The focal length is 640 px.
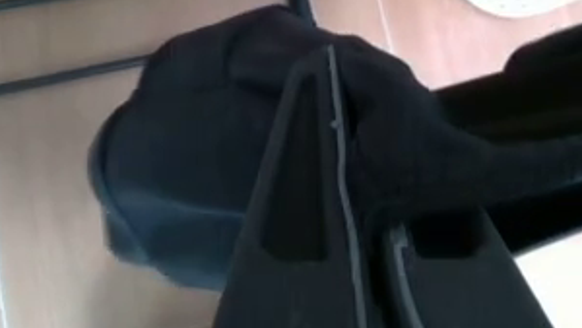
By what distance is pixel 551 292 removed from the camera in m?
1.361

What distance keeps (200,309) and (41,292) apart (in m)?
0.292

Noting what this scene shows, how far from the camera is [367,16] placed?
1.365 m

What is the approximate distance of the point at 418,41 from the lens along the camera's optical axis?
1376mm

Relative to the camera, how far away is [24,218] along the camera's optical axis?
3.987 ft

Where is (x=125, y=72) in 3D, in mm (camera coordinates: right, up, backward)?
(-331, 183, -1268)

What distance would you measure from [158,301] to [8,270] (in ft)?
0.909

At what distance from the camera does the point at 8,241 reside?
3.960ft

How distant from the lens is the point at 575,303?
4.474 feet

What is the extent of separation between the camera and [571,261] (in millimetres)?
1373

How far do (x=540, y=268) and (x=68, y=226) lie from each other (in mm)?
955

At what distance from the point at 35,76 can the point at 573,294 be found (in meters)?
1.182

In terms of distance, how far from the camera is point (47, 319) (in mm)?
1206

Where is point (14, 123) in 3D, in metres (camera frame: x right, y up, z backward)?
(-0.531, 0.080, -1.230)

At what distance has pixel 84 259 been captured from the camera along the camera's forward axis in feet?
4.020

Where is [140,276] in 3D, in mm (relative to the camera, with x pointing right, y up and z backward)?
(-284, -209, -1236)
